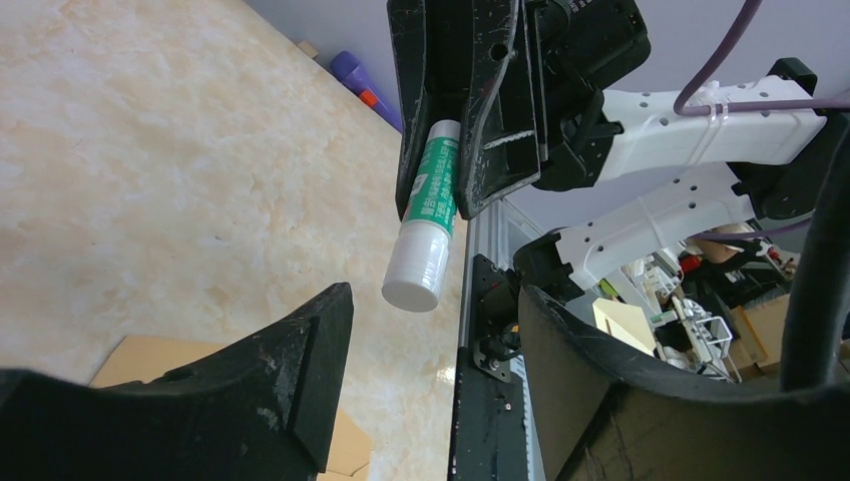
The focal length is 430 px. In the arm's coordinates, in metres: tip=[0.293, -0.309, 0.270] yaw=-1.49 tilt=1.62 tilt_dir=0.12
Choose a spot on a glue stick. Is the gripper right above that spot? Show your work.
Glue stick: pixel (411, 290)
Going straight down, the gripper lands at: (432, 296)
Gap right in the image ≈ -0.010 m
Gap up in the image ≈ -0.003 m
Image right, in the arm's axes = (cos(yaw), sin(yaw)) = (cos(-1.49), sin(-1.49)) = (0.081, -0.997)
Image up, in the arm's axes = (-sin(yaw), cos(yaw)) = (0.997, 0.081)
Move = gap right · image right + gap up · image up = -0.010 · (0.081, -0.997) + (-0.003) · (0.997, 0.081) = (-0.004, 0.010) m
Goal = tip + move = (0.293, -0.309) + (-0.004, 0.010) = (0.289, -0.299) m
Length of the move = √((-0.004)² + 0.010²) = 0.011 m
Lined up (within 0.02 m)? 0.011 < 0.02, so yes
